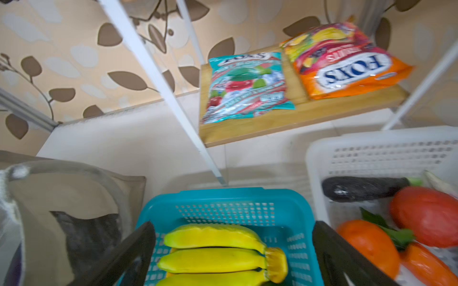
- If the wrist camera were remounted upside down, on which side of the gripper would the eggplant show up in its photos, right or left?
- Left.
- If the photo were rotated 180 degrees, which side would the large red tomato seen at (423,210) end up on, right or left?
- Left.
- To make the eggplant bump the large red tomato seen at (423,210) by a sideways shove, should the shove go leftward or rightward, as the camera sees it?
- Rightward.
